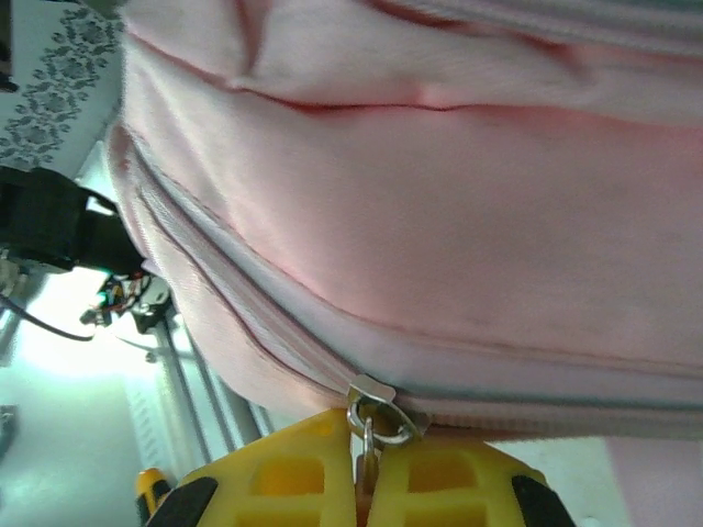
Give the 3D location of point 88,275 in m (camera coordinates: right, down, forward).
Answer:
(-0.354, 0.009, 0.577)

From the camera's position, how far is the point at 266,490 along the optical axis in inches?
2.77

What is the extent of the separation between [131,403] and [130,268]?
0.467 feet

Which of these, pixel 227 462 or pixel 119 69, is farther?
pixel 119 69

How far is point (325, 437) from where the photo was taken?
77 millimetres

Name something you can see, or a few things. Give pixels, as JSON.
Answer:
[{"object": "zip track", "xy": [243, 306]}]

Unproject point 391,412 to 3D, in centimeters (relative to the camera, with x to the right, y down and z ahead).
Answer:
(0.7, 2.7, 8.0)

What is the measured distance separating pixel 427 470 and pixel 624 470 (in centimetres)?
16.7

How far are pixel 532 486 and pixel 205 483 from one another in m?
0.05

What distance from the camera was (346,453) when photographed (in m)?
0.07

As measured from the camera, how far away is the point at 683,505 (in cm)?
17.3

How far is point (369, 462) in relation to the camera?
6.8 cm

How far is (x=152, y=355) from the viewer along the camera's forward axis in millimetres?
434

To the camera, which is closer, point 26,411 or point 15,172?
point 15,172

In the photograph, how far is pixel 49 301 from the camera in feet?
2.10

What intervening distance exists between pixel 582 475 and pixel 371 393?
16.9cm

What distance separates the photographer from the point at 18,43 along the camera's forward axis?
557 millimetres

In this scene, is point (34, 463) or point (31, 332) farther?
point (31, 332)
